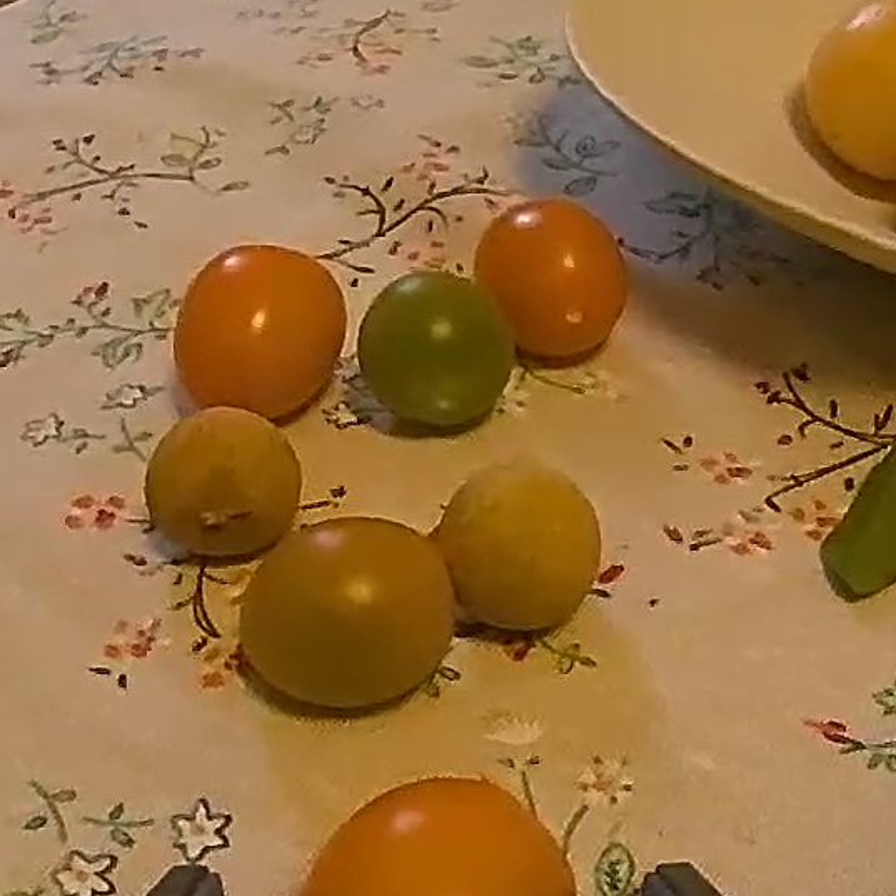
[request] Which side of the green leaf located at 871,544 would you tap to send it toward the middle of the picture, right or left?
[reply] right
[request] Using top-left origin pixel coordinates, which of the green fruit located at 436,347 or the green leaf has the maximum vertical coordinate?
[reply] the green leaf
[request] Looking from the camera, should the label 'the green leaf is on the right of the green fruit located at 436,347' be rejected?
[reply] no
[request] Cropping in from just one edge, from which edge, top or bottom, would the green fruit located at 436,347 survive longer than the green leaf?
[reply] bottom
